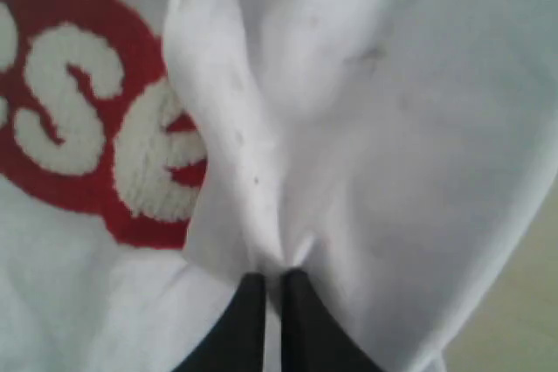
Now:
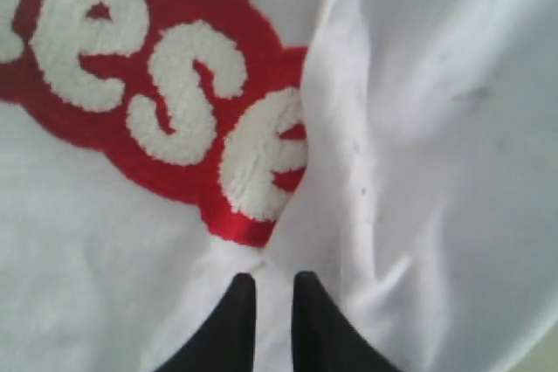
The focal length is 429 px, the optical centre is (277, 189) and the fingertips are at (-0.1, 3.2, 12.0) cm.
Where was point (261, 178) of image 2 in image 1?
[156, 177]
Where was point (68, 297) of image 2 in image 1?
[3, 324]
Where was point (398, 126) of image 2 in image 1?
[293, 101]
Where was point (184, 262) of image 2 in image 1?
[101, 275]
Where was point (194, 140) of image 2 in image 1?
[83, 147]
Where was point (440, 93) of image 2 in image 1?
[327, 61]
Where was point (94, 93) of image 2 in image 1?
out of view
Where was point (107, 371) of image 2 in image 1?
out of view
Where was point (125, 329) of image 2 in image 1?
[61, 350]
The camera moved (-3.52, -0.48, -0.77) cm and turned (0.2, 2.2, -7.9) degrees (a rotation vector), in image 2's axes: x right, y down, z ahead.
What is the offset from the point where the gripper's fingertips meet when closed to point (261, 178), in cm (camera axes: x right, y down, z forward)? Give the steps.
Match in image 1: (156, 177)
Lens distortion: small
Without the rotation = (156, 177) rotated by (-0.2, -2.2, 7.9) degrees = (141, 161)
Shift in x = 141 - 261 = -120 px
Pixels from centre = 141 - 277 = -136 px
Depth = (focal length × move right - pixels from centre × move ahead) / shift = (429 × (-3.52) - (-136) × (-0.77)) / (-120) = (-1510.08 - 104.72) / (-120) = -1614.8 / (-120) = 13.5 cm
Right of the camera = (x - centre x) × depth / focal length = (261 - 277) × 13.5 / 429 = -0.5 cm
Down from the camera = (y - centre y) × depth / focal length = (178 - 189) × 13.5 / 429 = -0.3 cm
Offset = (right, down, depth) - fingertips = (-0.5, -0.3, 13.5) - (-0.1, 3.2, 12.0) = (-0.4, -3.5, 1.5) cm
Between the fingers? no
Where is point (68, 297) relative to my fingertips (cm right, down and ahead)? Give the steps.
Match in image 1: (3, 324)
Lens distortion: small
Without the rotation = (3, 324) rotated by (-0.2, -2.2, 7.9) degrees = (-38, 288)
Shift in x = -38 - 68 = -106 px
Pixels from centre = -38 - 277 = -315 px
Depth = (focal length × move right - pixels from centre × move ahead) / shift = (429 × (-3.52) - (-315) × (-0.77)) / (-106) = (-1510.08 - 242.55) / (-106) = -1752.63 / (-106) = 16.5 cm
Right of the camera = (x - centre x) × depth / focal length = (68 - 277) × 16.5 / 429 = -8.0 cm
Down from the camera = (y - centre y) × depth / focal length = (297 - 189) × 16.5 / 429 = 4.2 cm
Offset = (right, down, depth) - fingertips = (-8.0, 4.2, 16.5) - (-0.1, 3.2, 12.0) = (-7.9, 1.0, 4.5) cm
Between the fingers? no
